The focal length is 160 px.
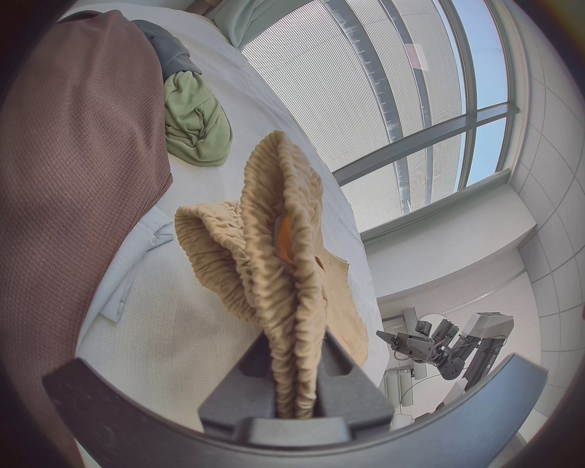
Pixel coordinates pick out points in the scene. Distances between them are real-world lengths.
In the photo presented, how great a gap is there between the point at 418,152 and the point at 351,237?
3.933 feet

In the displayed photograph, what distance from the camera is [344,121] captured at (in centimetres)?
102.3

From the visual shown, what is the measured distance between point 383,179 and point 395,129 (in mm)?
498

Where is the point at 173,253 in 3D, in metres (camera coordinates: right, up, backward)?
(-0.096, -0.016, -0.109)

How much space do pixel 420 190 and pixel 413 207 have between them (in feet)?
0.926

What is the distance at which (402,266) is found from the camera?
5.659 ft

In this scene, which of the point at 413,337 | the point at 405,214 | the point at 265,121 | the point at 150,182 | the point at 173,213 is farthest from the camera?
the point at 405,214

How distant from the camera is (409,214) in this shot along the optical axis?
1.717 metres

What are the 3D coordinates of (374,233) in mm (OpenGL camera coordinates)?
(1080, 5, -1942)

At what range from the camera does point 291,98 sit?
85.6 cm

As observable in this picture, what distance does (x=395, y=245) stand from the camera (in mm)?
1862

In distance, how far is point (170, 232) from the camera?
0.361 ft

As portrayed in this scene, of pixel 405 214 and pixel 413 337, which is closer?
pixel 413 337

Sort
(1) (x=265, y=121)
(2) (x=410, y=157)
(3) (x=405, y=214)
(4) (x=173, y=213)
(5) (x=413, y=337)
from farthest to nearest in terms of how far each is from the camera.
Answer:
(3) (x=405, y=214) > (2) (x=410, y=157) > (1) (x=265, y=121) > (5) (x=413, y=337) > (4) (x=173, y=213)

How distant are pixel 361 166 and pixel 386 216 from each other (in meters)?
0.875

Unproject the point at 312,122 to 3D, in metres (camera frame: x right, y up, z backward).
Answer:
(0.148, 0.835, -1.024)

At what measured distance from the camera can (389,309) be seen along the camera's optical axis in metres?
2.094

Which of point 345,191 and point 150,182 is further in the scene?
point 345,191

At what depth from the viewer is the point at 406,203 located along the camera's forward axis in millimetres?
1664

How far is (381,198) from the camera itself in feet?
5.263

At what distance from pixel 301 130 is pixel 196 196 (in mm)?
986

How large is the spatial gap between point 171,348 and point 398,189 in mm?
1977

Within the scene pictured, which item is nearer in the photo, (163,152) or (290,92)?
(163,152)
